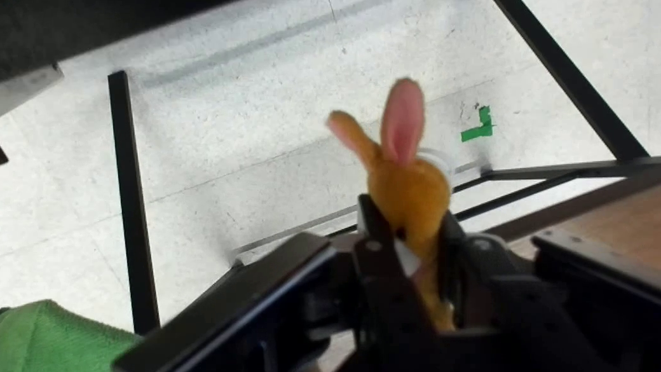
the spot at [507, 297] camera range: 9.9 centimetres
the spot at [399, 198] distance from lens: 14.9 centimetres
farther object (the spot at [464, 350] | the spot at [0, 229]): the spot at [0, 229]
